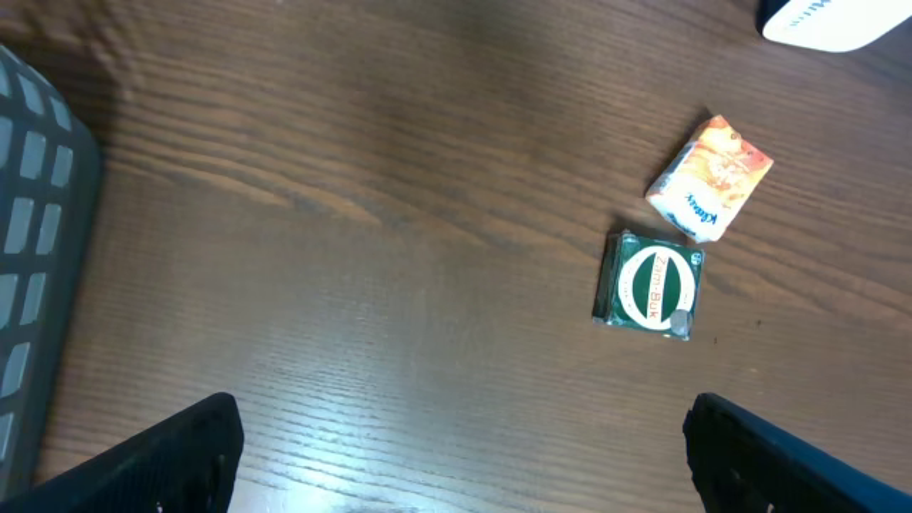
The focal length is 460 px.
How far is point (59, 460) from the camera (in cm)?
28.0
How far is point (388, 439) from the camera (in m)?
0.307
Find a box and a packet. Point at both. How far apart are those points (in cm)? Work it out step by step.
Box: at (651, 285), depth ~ 31.0 cm
Packet: at (711, 177), depth ~ 31.6 cm
Gap across the image ~ 8.6 cm
Depth gap = 31.6 - 31.0 = 0.6 cm
Total distance = sqrt(gap across the image**2 + depth gap**2) = sqrt(8.6**2 + 0.6**2) = 8.6 cm
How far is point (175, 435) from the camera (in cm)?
7.5
